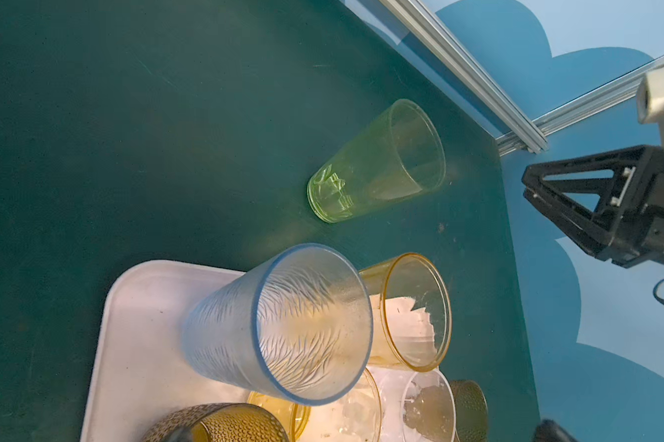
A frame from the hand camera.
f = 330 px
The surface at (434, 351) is 14 centimeters above the tabletop.
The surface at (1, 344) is 0 centimeters above the tabletop.
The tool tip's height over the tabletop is 21 centimeters.
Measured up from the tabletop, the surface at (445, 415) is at 8 centimeters.
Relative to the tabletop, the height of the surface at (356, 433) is 8 centimeters.
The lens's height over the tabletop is 29 centimeters.
